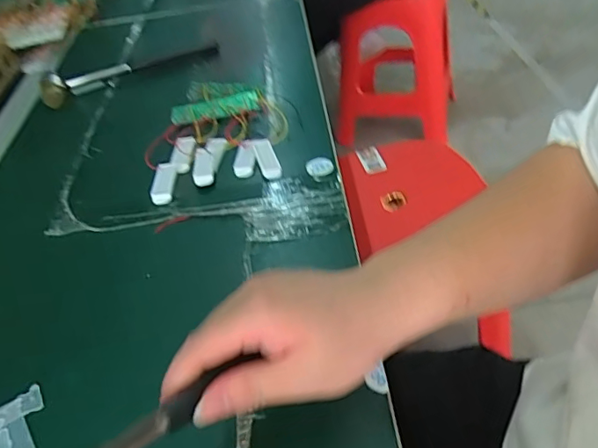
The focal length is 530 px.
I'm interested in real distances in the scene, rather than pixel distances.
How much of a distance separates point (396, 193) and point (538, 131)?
3.940 feet

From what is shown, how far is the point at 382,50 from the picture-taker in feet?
6.017

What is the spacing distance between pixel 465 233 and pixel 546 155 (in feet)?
0.331

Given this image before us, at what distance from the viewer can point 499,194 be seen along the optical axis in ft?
1.209

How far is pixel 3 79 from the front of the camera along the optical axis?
75.2 centimetres

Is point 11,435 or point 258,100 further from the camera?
point 258,100

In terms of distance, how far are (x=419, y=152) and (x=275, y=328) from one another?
0.771m

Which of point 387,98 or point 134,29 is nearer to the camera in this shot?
point 134,29

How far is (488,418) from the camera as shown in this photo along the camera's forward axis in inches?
17.06

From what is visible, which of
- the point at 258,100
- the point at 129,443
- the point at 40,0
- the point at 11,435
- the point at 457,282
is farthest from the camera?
the point at 40,0

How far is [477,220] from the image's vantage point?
1.151 feet

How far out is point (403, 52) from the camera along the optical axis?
1928mm

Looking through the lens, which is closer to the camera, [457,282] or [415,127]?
[457,282]

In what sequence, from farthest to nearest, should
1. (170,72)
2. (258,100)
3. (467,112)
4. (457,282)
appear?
(467,112) → (170,72) → (258,100) → (457,282)

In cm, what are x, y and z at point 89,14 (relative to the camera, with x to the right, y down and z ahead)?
(-36.0, -36.1, 92.3)

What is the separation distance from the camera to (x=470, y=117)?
5.951 feet

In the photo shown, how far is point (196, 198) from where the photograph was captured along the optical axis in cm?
54.1

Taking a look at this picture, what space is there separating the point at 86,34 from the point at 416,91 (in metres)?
1.116

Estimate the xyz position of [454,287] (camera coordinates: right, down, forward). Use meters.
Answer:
(0.095, 0.039, 0.318)

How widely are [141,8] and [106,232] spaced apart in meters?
0.606

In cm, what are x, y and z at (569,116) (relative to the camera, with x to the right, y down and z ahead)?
(20.3, -8.1, 38.5)

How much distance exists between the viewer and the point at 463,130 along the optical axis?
1.798 m

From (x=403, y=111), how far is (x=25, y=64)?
1.227 metres
